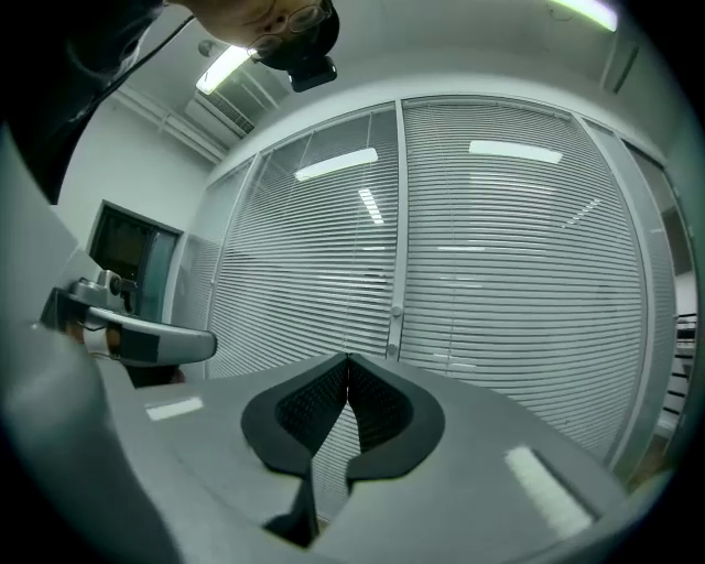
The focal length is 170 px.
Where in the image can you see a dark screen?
[128, 247]

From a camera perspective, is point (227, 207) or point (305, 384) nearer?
point (305, 384)

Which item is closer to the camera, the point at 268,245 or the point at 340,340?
the point at 340,340

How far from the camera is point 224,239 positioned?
88.5cm

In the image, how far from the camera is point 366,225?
1.872ft

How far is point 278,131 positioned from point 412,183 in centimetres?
128.1

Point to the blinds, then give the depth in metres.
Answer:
(506, 277), 0.362 metres

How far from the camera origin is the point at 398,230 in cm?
49.7

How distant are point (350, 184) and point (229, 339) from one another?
37.40 inches

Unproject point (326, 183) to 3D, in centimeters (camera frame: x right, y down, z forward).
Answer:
(-11.5, -42.8, 68.7)

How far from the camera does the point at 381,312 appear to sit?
19.32 inches

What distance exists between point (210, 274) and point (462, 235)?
131.9 cm

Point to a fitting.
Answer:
(396, 315)

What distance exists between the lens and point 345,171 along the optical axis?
66.4 cm

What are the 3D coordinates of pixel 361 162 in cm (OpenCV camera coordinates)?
(4.2, -50.7, 64.2)

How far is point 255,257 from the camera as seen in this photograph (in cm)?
75.6

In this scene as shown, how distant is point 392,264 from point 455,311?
227 millimetres

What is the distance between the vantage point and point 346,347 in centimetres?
50.8

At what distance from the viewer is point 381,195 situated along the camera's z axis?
57.2 centimetres

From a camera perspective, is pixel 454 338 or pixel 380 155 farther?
pixel 380 155
